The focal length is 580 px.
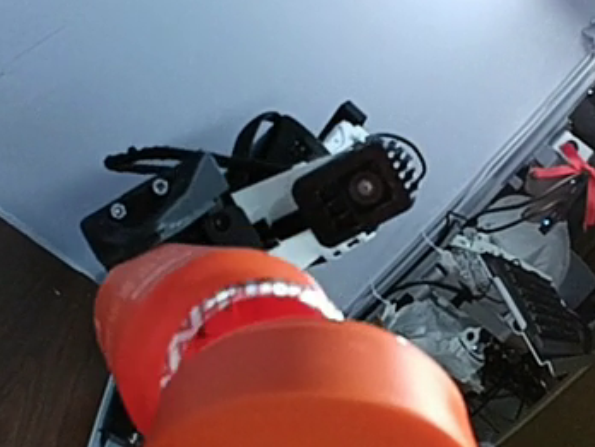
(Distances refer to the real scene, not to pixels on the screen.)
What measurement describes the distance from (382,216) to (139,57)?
1.869 ft

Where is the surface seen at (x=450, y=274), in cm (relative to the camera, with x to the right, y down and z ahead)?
(23.3, 8.0, 85.7)

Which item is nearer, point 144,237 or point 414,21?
point 144,237

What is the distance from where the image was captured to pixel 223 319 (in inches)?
4.28

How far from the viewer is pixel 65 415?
1.894 feet

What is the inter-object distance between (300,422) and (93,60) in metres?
0.744

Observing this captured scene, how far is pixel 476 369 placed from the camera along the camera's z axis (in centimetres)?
100.3

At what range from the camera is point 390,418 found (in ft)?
0.223

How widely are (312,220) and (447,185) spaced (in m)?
0.599

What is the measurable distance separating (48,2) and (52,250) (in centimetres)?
36.7

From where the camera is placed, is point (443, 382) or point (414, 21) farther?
point (414, 21)

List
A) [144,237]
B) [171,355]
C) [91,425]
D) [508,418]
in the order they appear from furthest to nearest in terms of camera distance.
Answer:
[508,418] → [91,425] → [144,237] → [171,355]

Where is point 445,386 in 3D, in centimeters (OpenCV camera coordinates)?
(2.1, 2.4, 8.0)

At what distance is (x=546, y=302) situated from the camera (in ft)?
2.623

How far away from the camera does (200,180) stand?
23.5 centimetres

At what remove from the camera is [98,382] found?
0.651 m

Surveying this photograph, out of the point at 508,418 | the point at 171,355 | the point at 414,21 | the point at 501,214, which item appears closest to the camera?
the point at 171,355

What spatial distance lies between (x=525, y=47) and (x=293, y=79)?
0.329 metres

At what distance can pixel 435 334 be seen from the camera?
3.079 feet

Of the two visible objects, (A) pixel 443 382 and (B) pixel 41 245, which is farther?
(B) pixel 41 245

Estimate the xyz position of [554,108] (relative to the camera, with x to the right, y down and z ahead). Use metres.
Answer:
(0.370, -0.160, 0.759)

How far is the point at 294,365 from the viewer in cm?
7.2

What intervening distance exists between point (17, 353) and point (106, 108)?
34.6 centimetres
